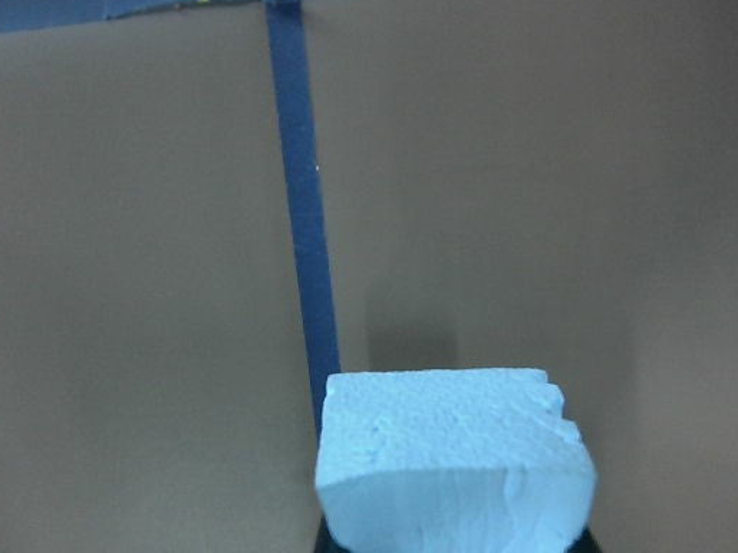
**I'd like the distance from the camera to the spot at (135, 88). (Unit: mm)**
195mm.

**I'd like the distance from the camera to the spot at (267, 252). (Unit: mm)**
200mm.

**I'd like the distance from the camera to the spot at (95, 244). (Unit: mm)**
205mm.

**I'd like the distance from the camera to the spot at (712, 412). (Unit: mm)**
197mm.

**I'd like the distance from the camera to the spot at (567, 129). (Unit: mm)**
187mm.

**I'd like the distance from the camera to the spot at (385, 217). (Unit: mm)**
195mm.

